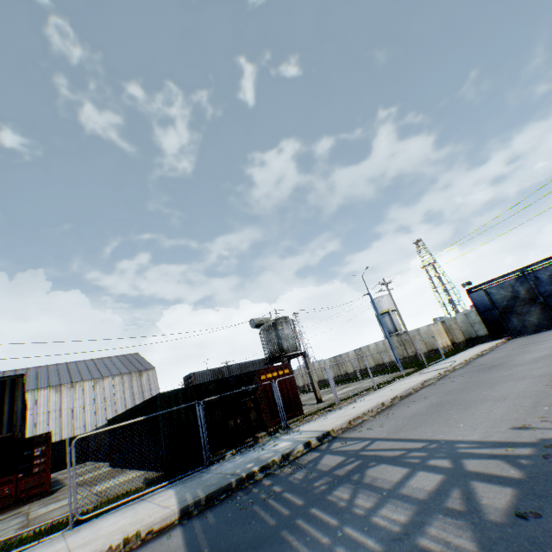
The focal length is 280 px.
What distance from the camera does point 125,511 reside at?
7.36m

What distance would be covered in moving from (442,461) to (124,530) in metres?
6.73

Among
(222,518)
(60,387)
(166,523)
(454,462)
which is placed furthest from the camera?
(60,387)

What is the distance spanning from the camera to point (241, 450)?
10398 millimetres

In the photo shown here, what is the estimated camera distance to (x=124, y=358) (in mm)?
58969

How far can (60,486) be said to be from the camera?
1666 cm

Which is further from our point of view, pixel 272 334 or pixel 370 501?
pixel 272 334

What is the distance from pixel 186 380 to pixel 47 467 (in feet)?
62.2

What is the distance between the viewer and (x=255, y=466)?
794cm

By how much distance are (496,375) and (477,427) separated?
23.4ft

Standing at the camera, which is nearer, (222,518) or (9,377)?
(222,518)

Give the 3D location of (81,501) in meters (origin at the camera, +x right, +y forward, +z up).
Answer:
(-7.26, 10.30, -8.41)

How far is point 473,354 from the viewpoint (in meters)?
21.7

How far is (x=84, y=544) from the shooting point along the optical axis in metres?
5.81

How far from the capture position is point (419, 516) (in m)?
3.74

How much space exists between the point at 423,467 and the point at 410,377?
15351 mm

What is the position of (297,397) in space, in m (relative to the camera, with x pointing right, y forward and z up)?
(1.24, 16.25, -7.13)

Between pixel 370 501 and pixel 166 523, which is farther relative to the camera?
pixel 166 523

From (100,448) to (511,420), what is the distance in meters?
32.4

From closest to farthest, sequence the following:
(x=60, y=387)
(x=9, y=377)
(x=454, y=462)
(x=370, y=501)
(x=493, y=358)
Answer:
(x=370, y=501) → (x=454, y=462) → (x=9, y=377) → (x=493, y=358) → (x=60, y=387)

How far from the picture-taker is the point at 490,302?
100ft

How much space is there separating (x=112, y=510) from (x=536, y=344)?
23727 millimetres

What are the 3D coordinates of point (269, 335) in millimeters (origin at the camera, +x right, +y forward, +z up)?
(-503, 21453, -4592)
